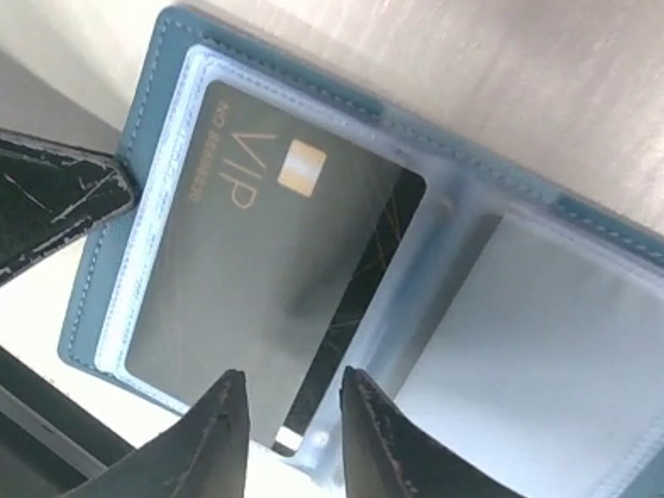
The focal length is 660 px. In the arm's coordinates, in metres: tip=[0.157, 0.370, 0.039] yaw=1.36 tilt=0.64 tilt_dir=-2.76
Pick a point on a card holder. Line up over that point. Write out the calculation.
Card holder: pixel (315, 232)
Spot straight below the gripper: (322, 336)
Error right in the image ≈ -0.003 m
Error up in the image ≈ 0.027 m
Image right, in the arm's axes = (cos(yaw), sin(yaw)) = (cos(1.36), sin(1.36)) = (0.209, 0.978)
Image up, in the arm's axes = (-sin(yaw), cos(yaw)) = (-0.978, 0.209)
Move = error right × image right + error up × image up = -0.003 × (0.209, 0.978) + 0.027 × (-0.978, 0.209) = (-0.027, 0.003) m
New position = tip + move = (0.157, 0.370) + (-0.027, 0.003) = (0.130, 0.373) m
Length of the move = √((-0.027)² + 0.003²) = 0.027 m
Lined up before the move (within 0.02 m)? 0.027 ≥ 0.02, so no
